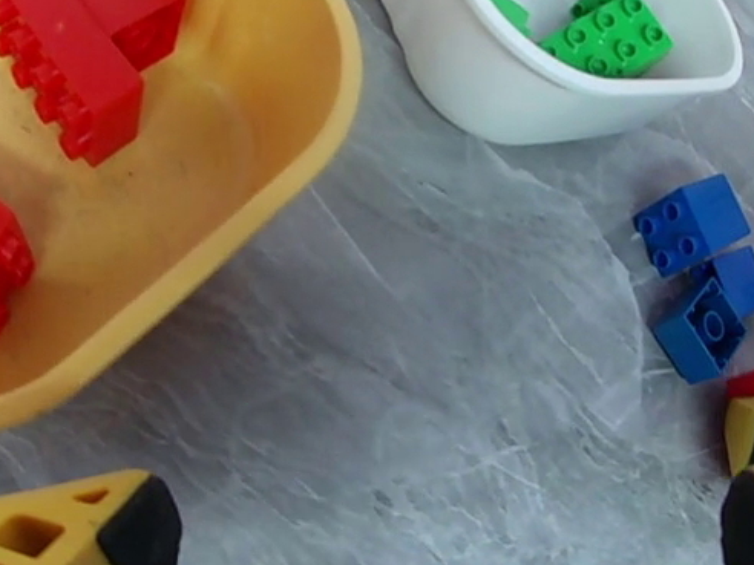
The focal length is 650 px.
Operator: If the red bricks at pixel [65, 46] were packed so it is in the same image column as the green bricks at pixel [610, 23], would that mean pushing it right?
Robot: yes
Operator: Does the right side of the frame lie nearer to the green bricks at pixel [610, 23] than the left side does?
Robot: yes
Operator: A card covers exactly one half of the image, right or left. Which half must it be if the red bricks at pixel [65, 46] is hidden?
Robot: left
